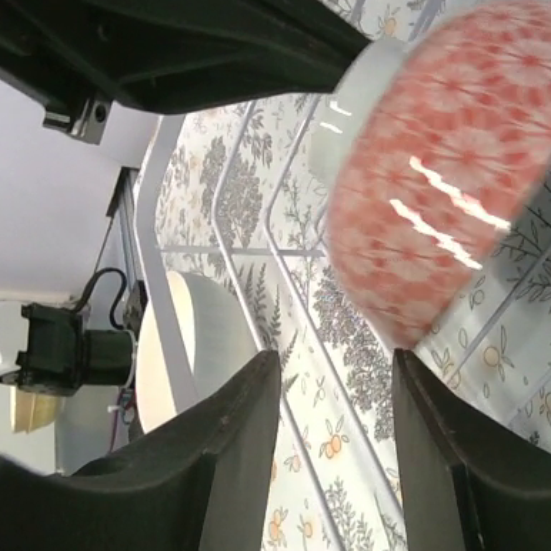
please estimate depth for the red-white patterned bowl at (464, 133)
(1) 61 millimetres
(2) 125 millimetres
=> 2
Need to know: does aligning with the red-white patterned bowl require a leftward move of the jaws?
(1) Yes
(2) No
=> 2
